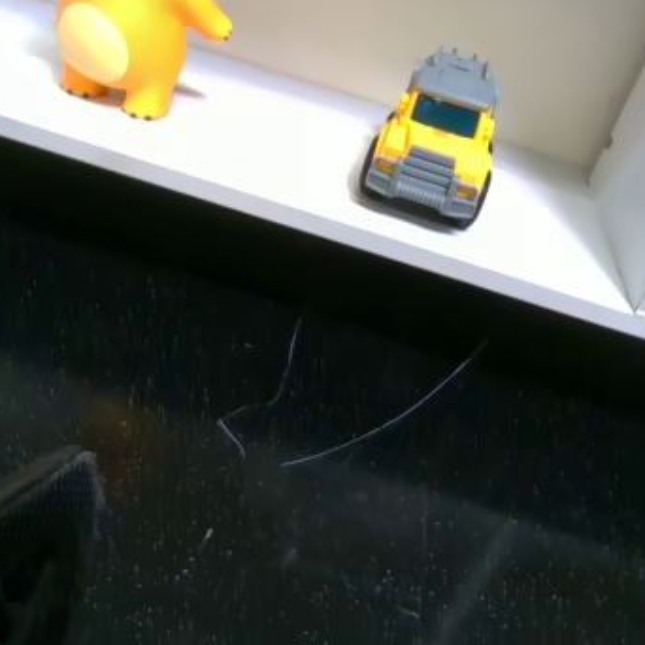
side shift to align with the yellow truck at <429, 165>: 2.1 cm right
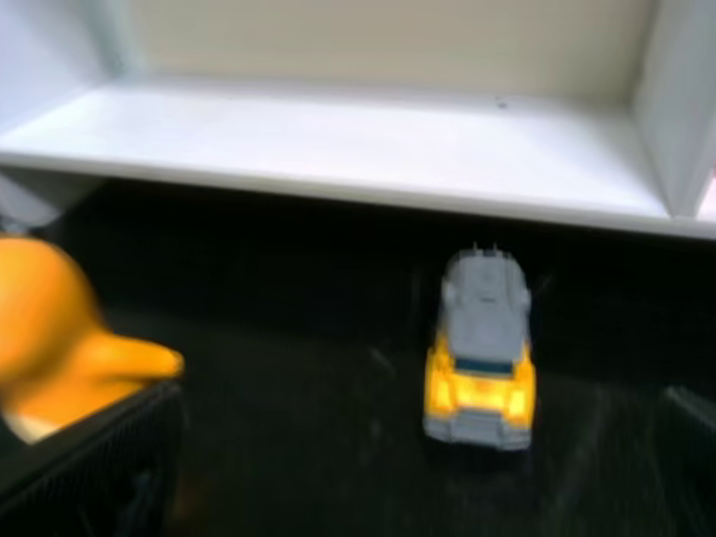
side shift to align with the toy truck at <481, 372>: 4.0 cm right
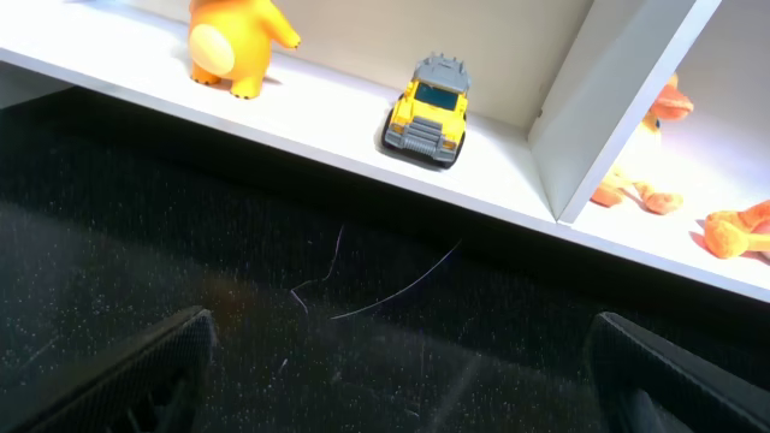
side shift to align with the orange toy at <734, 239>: 27.5 cm right
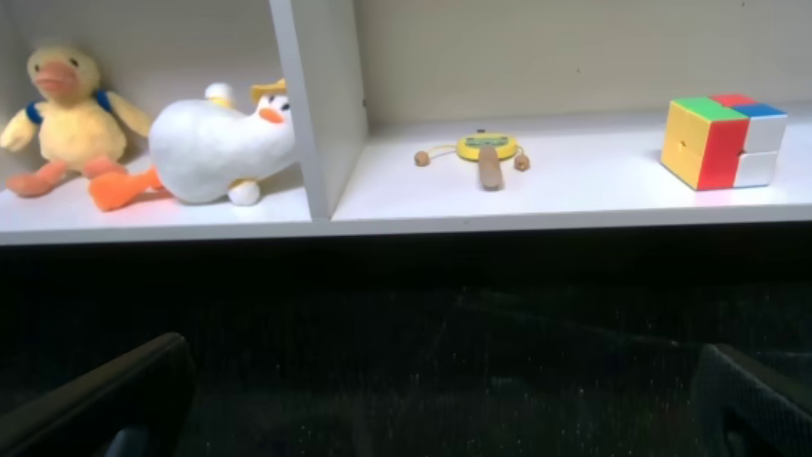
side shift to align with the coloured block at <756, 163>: 22.1 cm right
